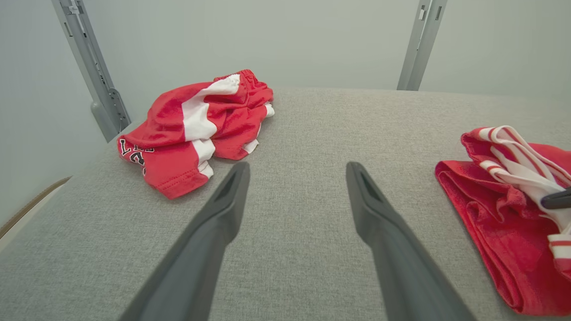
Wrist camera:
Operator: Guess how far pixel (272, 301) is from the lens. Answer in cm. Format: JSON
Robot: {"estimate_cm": 18.2}
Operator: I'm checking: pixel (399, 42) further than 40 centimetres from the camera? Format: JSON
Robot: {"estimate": true}
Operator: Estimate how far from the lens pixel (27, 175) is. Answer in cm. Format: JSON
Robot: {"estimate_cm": 52.2}
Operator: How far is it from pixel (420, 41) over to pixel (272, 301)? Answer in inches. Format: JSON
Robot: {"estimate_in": 31.6}
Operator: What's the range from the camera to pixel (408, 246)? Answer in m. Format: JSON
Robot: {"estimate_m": 0.068}
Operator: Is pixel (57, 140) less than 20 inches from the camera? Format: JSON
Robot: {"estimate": false}
